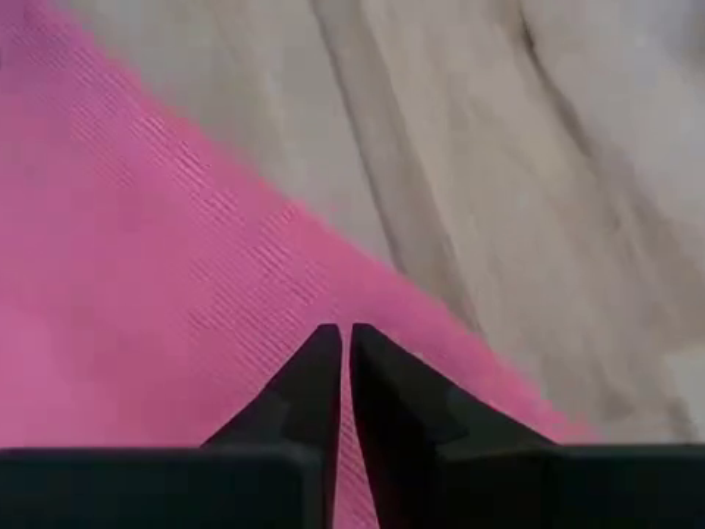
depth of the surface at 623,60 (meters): 0.169
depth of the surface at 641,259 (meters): 0.146
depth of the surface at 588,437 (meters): 0.129
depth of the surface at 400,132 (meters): 0.156
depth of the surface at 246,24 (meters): 0.168
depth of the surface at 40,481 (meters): 0.032
